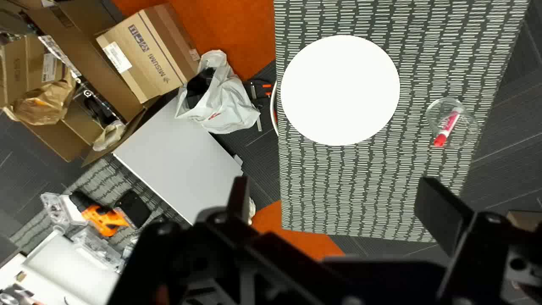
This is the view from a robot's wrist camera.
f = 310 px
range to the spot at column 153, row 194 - 111 centimeters
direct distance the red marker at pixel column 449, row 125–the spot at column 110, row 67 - 113 centimeters
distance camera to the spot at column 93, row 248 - 122 centimeters
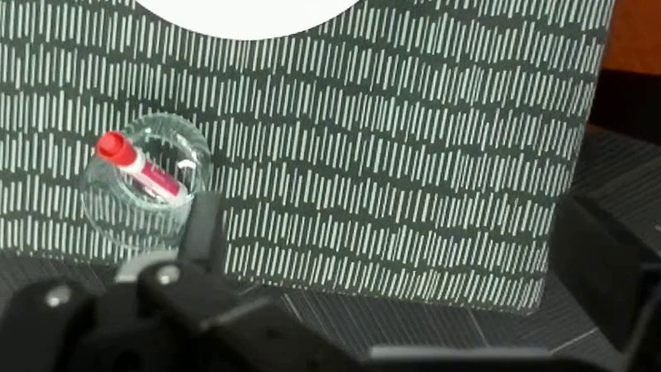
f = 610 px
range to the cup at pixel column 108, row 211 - 47 centimeters
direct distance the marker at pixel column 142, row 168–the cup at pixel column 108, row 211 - 10 centimeters
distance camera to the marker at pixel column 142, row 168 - 39 centimeters
